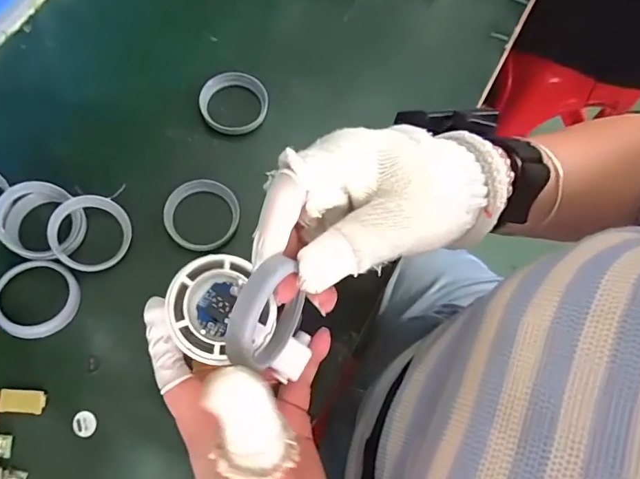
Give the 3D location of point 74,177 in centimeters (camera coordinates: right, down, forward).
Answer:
(-20.6, -5.2, 36.6)

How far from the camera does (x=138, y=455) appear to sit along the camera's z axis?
298mm

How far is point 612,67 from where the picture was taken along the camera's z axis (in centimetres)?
88.2

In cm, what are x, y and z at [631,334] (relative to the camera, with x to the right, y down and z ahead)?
(13.4, 4.2, 21.8)

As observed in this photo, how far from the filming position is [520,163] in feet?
0.93

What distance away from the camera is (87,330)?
0.32 m

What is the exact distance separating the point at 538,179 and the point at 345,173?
126 mm

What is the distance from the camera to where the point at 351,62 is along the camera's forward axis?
1.712 feet

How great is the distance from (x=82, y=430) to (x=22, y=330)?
0.272ft

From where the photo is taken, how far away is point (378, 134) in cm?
25.1

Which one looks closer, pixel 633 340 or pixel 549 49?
pixel 633 340

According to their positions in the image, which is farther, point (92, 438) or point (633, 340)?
point (92, 438)

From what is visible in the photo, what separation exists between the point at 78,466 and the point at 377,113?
1.497ft

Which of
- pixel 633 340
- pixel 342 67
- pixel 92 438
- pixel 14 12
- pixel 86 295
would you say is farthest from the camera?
pixel 342 67

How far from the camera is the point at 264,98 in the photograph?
41.3 cm

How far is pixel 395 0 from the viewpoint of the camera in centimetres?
49.8

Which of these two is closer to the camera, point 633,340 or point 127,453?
point 633,340

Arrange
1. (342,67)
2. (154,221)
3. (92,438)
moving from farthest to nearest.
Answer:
(342,67) > (154,221) > (92,438)

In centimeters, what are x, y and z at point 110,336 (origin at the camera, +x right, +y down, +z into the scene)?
(-15.7, 7.3, 32.6)

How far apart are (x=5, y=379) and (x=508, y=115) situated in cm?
104.8

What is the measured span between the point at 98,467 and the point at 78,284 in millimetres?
131

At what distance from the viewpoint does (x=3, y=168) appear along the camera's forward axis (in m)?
0.36

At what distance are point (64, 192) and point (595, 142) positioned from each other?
38.8cm
